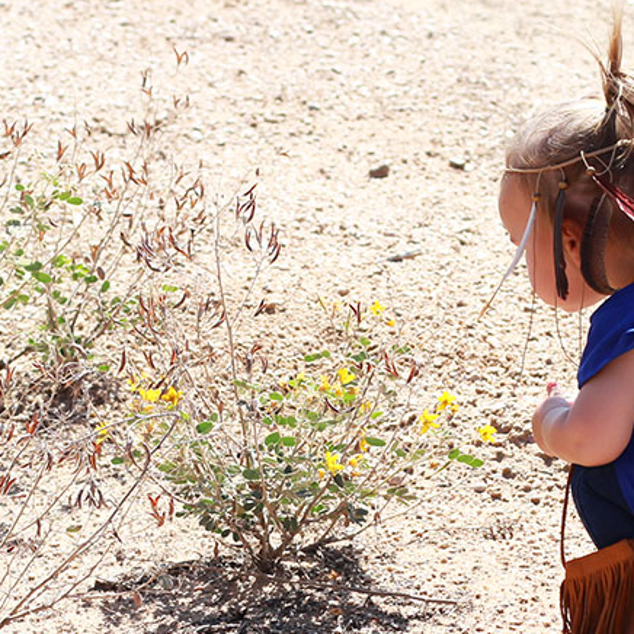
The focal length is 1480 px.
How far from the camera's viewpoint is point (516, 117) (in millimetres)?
5019

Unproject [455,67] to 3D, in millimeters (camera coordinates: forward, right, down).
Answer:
(5373, 508, -912)

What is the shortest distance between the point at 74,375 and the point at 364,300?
112 cm

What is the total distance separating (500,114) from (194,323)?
1.81 m

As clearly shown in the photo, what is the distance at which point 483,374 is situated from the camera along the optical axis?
12.2ft

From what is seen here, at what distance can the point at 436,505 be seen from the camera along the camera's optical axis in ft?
10.8

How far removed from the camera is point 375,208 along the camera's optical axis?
4.45m

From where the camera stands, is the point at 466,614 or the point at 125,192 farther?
the point at 125,192

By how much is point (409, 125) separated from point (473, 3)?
123 centimetres

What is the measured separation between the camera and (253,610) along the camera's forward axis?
288cm

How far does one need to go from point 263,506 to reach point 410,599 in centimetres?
35

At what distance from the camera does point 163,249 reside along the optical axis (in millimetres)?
3138

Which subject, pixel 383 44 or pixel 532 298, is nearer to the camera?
pixel 532 298

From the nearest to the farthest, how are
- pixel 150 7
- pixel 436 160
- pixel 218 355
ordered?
pixel 218 355
pixel 436 160
pixel 150 7

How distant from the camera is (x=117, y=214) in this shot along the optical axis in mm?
3438

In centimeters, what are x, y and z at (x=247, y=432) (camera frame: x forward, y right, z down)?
(292, -13, 22)

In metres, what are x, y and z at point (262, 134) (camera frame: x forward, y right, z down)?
(4.84, -0.18, -0.60)

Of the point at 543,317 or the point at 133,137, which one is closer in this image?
the point at 543,317

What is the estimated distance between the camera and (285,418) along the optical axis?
280 cm

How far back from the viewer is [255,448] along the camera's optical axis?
2.84 meters

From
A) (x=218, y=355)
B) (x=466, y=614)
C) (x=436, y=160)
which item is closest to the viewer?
(x=466, y=614)

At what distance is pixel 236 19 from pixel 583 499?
3554mm

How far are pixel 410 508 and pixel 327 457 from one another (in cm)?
60
